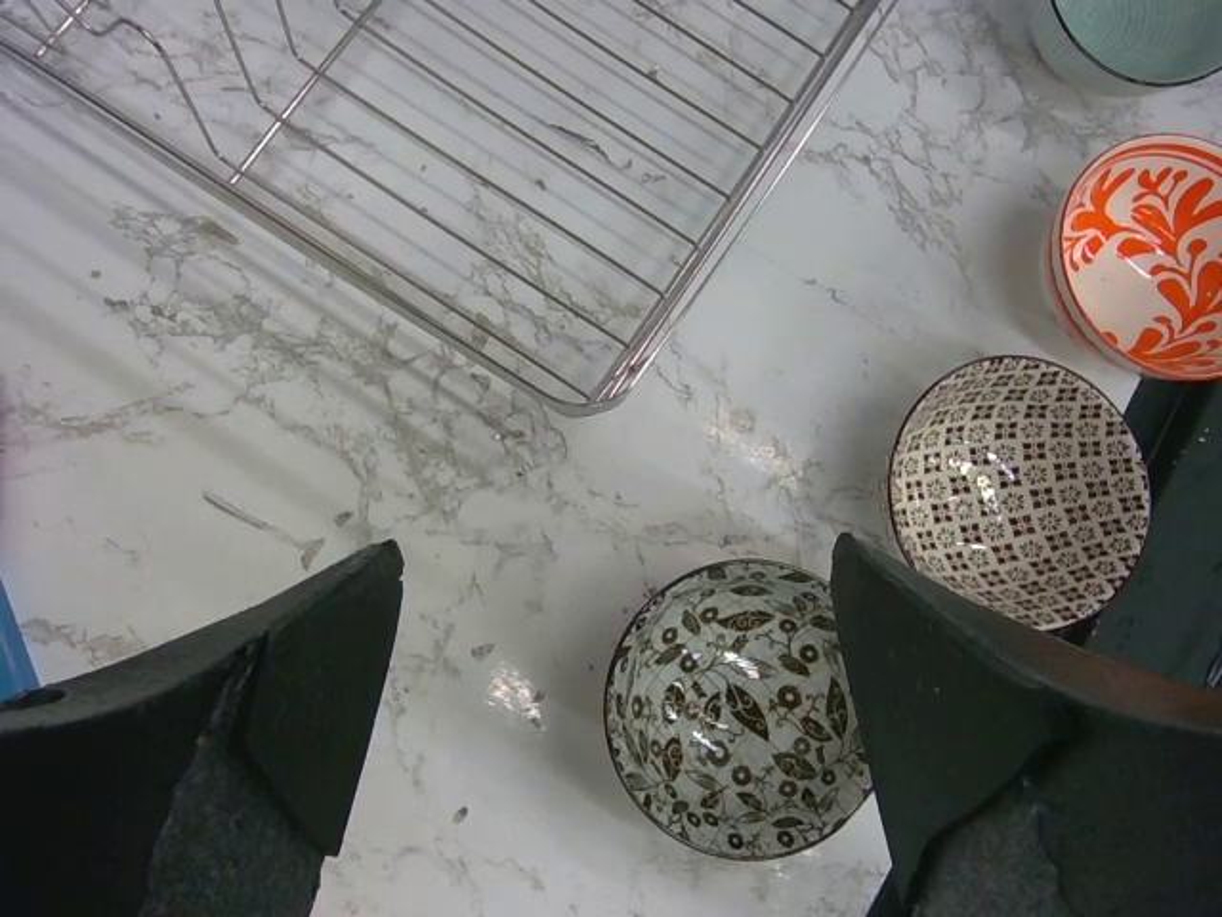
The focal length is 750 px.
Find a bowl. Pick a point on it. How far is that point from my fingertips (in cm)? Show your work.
Where the fingertips would meet: pixel (613, 555), depth ≈ 14.9 cm
Bowl: pixel (728, 707), depth ≈ 34.3 cm
Ahead = object depth − fingertip depth = 34.3 − 14.9 = 19.4 cm
Right of the fingertips ≈ 5.0 cm
Down from the fingertips ≈ 9.4 cm
Straight-line distance = √(ahead² + right² + down²) = √(19.4² + 5.0² + 9.4²) = 22.1 cm
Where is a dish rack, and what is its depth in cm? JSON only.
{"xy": [531, 172], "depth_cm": 37.7}
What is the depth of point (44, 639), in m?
0.334
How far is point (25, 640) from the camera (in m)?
0.334
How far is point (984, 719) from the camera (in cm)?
8.5
